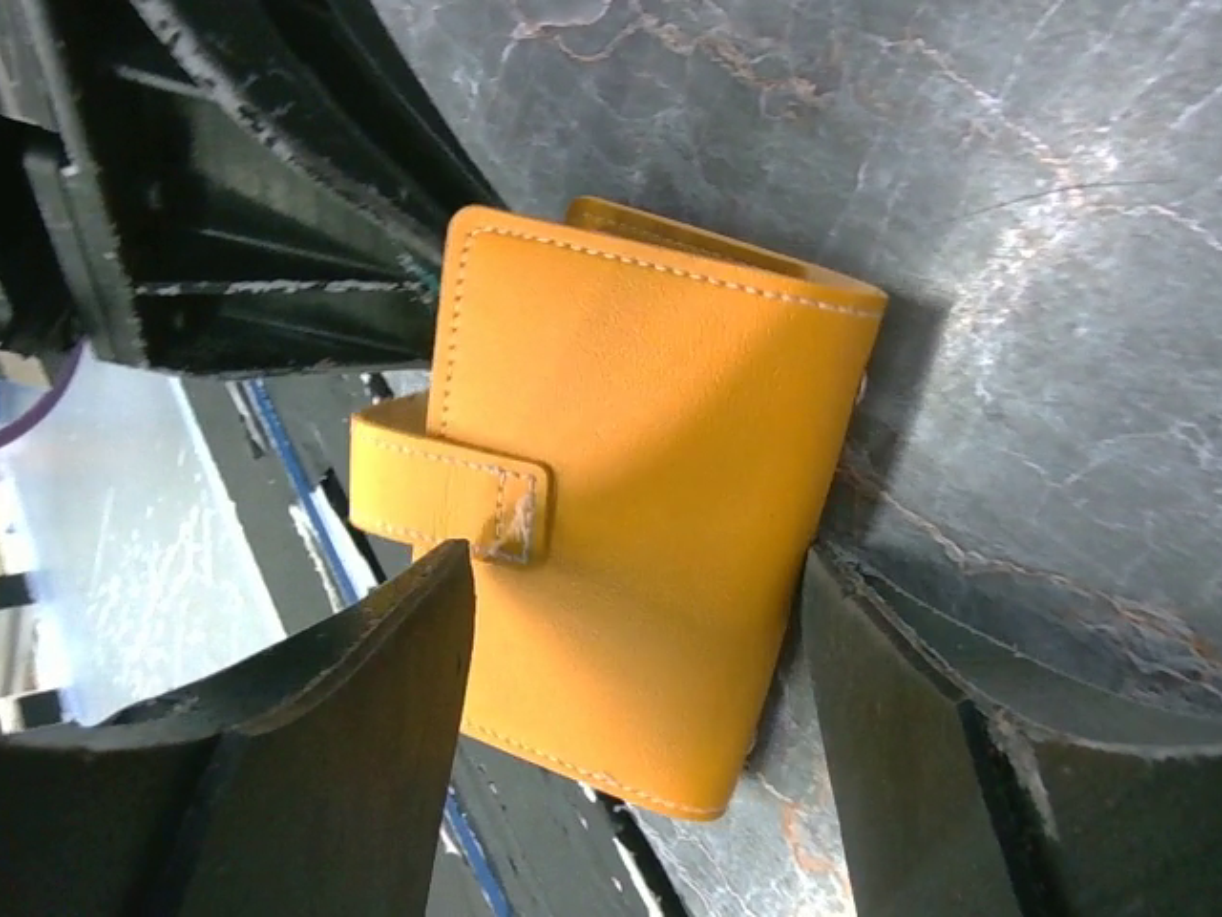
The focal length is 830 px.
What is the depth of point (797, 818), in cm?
16.2
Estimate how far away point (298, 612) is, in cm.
30.3
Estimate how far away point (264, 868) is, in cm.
6.5
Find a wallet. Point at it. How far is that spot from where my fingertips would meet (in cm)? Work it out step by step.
Where the fingertips would meet: at (638, 554), depth ≈ 15.0 cm
Wallet: at (613, 447), depth ≈ 13.9 cm
Ahead = object depth − fingertip depth = 13.9 − 15.0 = -1.1 cm
Right of the fingertips ≈ -0.4 cm
Down from the fingertips ≈ -1.9 cm
Distance = √(ahead² + right² + down²) = √((-1.1)² + (-0.4)² + (-1.9)²) = 2.2 cm
